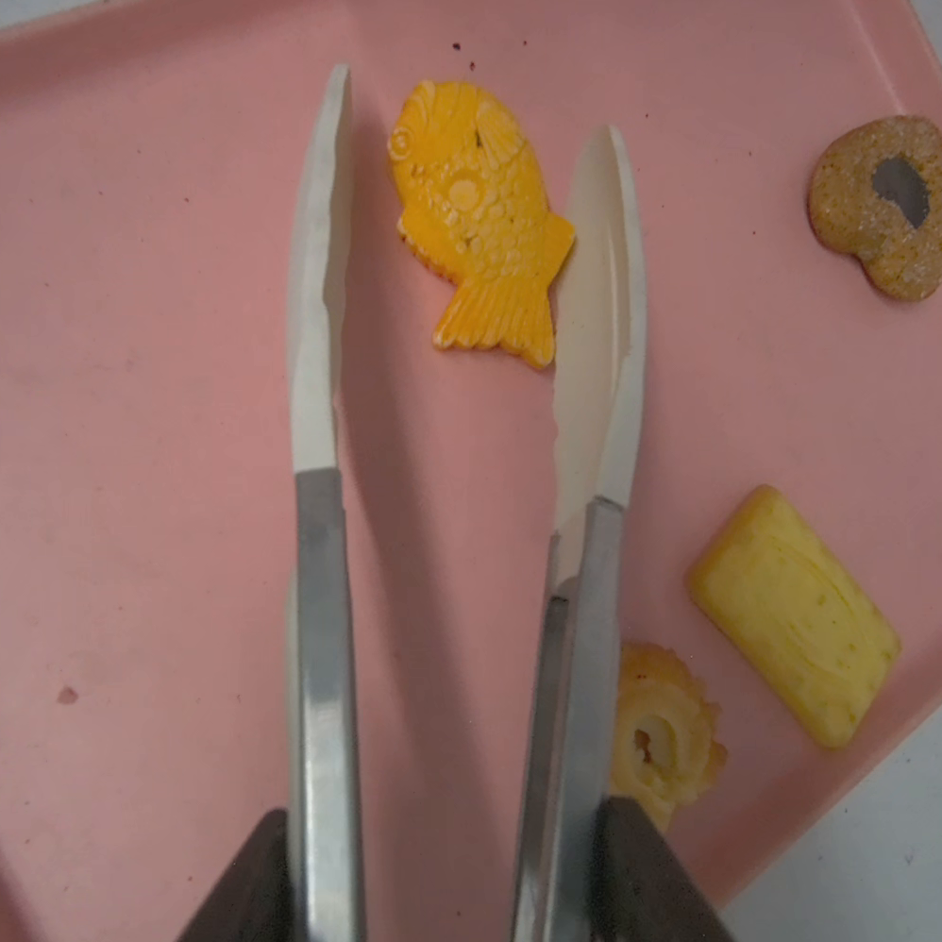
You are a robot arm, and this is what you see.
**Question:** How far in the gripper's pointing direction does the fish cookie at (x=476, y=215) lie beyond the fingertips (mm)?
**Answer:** ~94 millimeters

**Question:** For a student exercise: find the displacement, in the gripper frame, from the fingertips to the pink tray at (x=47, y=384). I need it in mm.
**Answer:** 79 millimeters to the left, then 46 millimeters up, then 64 millimeters forward

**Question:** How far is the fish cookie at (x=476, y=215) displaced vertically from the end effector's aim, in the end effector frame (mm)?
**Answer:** 74 millimeters up

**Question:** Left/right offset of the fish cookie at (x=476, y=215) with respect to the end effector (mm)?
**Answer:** 12 millimeters to the right

